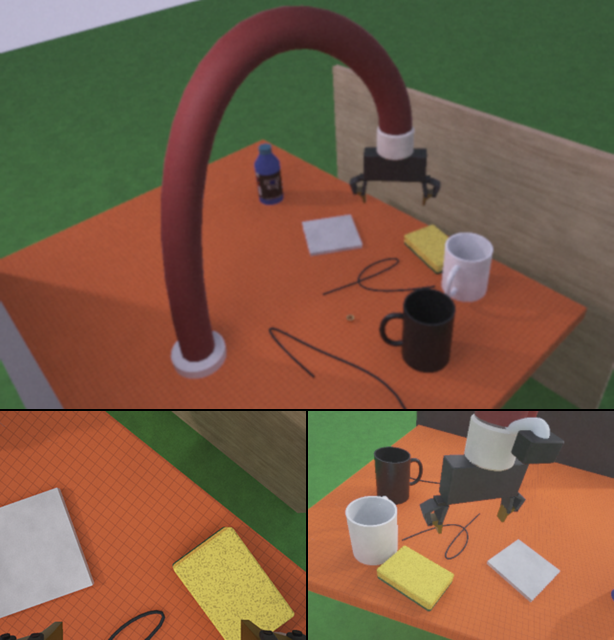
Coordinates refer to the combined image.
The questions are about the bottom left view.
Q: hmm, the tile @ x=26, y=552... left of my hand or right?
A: Easy: left.
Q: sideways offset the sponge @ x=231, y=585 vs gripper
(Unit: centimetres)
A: For the sponge @ x=231, y=585: 8.0 centimetres right.
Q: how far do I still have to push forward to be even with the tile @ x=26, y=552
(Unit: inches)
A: Still 4.4 inches.
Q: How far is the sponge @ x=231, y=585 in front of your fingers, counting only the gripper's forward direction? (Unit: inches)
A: Around 3.8 inches to go.
